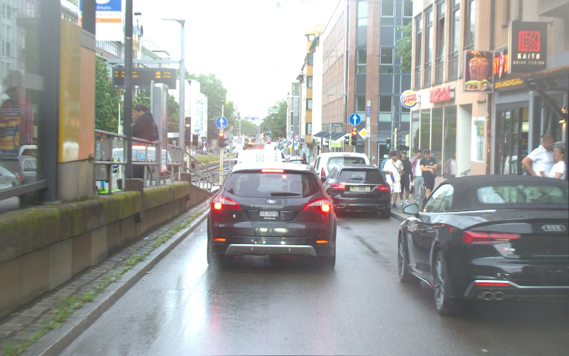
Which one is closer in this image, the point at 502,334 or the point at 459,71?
the point at 502,334

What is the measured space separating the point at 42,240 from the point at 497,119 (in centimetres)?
1716

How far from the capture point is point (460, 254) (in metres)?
9.60

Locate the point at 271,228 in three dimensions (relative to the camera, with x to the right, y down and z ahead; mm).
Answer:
(-148, 699, 13161)

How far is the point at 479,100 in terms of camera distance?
27.5 metres

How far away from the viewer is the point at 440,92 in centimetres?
3325

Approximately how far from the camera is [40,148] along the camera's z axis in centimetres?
1105

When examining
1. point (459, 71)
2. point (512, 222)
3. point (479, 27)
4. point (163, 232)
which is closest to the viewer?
point (512, 222)

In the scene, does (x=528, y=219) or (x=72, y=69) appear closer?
(x=528, y=219)

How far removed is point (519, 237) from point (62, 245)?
4453mm

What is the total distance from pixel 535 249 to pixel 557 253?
0.28 metres

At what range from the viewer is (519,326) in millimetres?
9321

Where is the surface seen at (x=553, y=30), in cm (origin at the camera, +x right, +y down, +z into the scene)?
(518, -273, 1941)

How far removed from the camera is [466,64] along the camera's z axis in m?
29.3

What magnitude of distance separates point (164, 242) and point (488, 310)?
28.0 ft

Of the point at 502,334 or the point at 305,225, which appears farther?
the point at 305,225

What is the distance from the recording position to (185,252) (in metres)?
16.4

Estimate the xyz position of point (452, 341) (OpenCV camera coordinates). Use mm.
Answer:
(1504, 1464, 8994)

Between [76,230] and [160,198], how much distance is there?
7.66 metres

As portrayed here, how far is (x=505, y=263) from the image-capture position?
30.4 feet

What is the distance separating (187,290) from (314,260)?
2.46m

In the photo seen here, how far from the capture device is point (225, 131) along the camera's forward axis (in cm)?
5165

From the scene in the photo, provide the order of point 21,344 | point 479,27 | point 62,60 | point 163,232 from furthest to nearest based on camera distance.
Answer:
point 479,27 > point 163,232 > point 62,60 > point 21,344
